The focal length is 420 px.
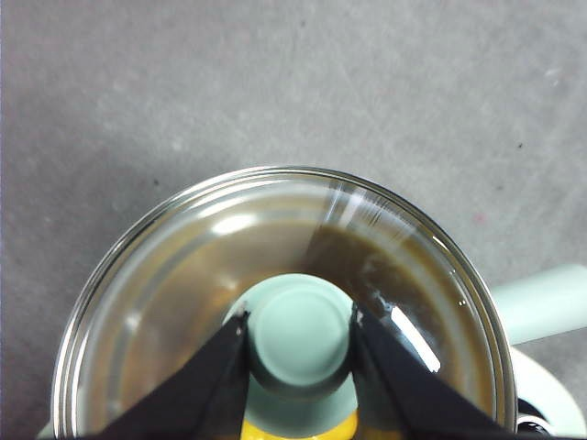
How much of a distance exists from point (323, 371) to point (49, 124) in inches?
14.19

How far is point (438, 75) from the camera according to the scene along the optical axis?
0.41m

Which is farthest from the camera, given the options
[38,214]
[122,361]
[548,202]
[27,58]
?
[27,58]

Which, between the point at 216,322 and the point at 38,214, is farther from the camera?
the point at 38,214

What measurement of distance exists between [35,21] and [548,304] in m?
0.49

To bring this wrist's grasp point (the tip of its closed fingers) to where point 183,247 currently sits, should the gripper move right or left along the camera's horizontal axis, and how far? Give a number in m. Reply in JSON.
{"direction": "left", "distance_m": 0.048}

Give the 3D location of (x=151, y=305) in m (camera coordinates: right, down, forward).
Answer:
(-0.058, 0.033, 0.162)

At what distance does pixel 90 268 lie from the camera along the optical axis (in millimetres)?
315

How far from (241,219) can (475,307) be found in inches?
3.92

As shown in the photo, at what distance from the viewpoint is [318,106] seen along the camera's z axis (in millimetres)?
385

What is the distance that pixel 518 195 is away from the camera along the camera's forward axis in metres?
0.36

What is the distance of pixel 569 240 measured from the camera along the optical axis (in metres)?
0.35

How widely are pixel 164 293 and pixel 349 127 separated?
0.854 ft

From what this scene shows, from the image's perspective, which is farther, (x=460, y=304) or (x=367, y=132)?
(x=367, y=132)

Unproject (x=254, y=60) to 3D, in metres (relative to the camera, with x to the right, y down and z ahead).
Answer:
(-0.044, -0.154, 0.401)

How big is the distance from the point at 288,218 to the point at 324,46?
0.29 m

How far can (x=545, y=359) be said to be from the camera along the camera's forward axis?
0.31 m

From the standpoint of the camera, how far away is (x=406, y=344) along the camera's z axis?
16.4 cm

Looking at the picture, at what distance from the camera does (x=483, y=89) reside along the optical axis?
40.3cm

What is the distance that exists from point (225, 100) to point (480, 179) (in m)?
0.24

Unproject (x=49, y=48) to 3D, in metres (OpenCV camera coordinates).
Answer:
(-0.236, -0.162, 0.393)

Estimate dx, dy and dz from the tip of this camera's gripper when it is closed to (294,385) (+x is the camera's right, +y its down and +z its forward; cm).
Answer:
(-0.2, 1.1, -2.1)

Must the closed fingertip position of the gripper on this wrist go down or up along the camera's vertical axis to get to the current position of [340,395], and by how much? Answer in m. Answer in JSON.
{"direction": "down", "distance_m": 0.019}

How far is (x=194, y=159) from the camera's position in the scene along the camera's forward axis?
1.165 ft

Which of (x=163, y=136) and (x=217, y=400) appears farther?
(x=163, y=136)

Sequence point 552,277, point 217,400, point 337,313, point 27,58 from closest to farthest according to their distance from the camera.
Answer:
1. point 217,400
2. point 337,313
3. point 552,277
4. point 27,58

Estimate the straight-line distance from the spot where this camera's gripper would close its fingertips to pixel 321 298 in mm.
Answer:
15
